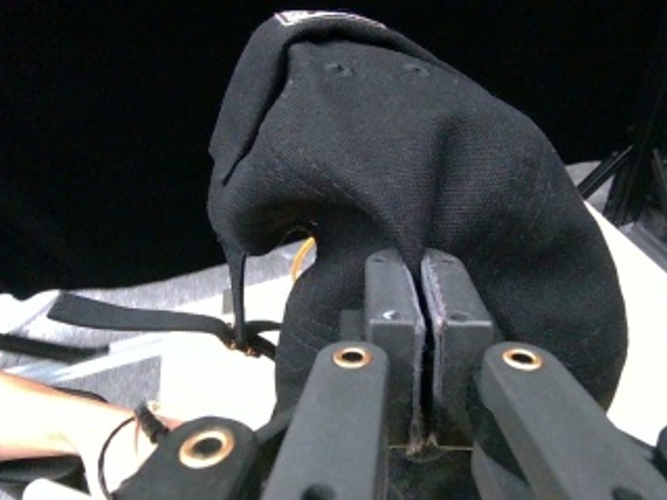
Determine the distance from the spot at pixel 609,153 to the spot at pixel 190,238. [inches] No need to be exact.
Answer:
Roughly 52 inches in a straight line.
How far back from the lens is the spot at pixel 203,376 in inches? No need to be exact.
Answer:
Estimated at 21 inches.
Distance between the spot at pixel 126,394 and the spot at pixel 659,301 please
[inches] No need to be exact.
Answer:
Roughly 50 inches.
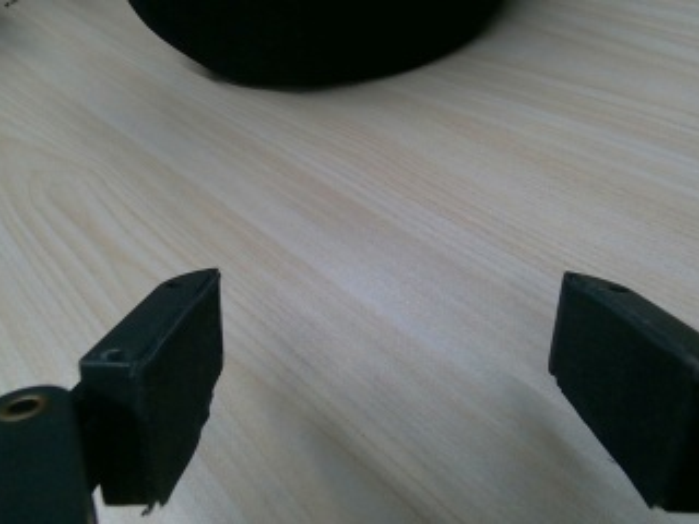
Determine the distance from the spot at pixel 440,136 to the spot at pixel 418,302. [inches] No need to be exact.
Answer:
Roughly 3 inches in a straight line.
How far back from the lens is the spot at pixel 88,151 in inches? No need to be exact.
Answer:
Estimated at 8 inches.
Distance between the spot at pixel 99,29 and the spot at pixel 16,282 please
[inches] No need to be exact.
Answer:
Roughly 6 inches.
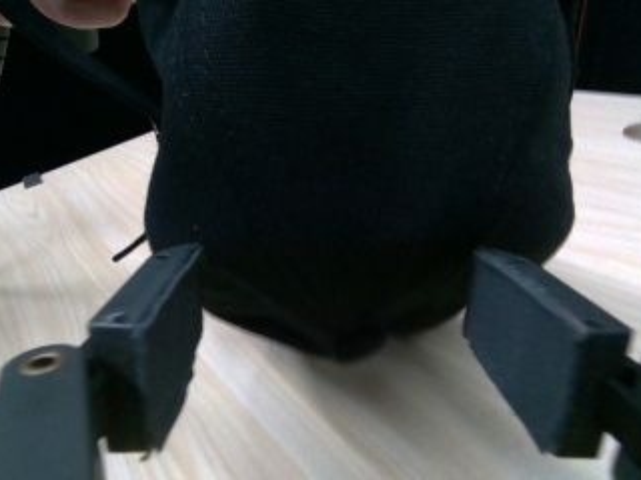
Determine the distance from the spot at pixel 145,275 to the spot at pixel 471,459. [inches] No need to be exact.
Answer:
Roughly 6 inches in a straight line.
How far back from the lens is the spot at pixel 191,439 in inches? No need to be exact.
Answer:
Estimated at 8 inches.
Distance between the spot at pixel 265,401 and the spot at pixel 271,445 please
[inches] No need to be exact.
Answer:
Roughly 1 inch.
